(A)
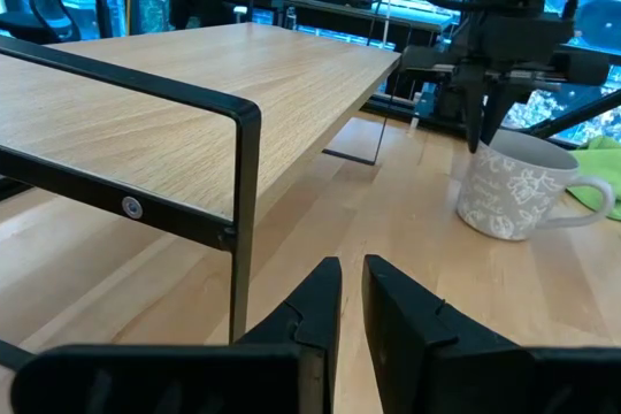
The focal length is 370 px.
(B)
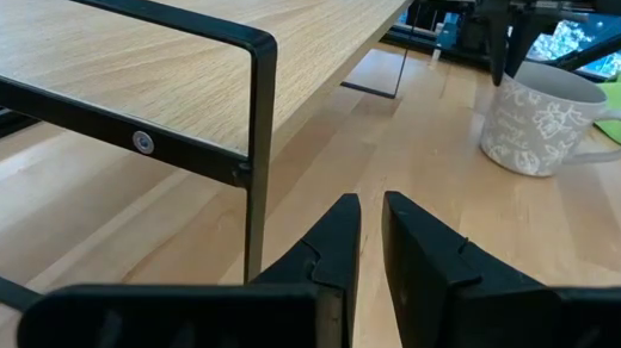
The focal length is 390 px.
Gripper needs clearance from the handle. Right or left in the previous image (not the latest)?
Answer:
Left.
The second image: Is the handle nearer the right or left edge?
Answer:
Right.
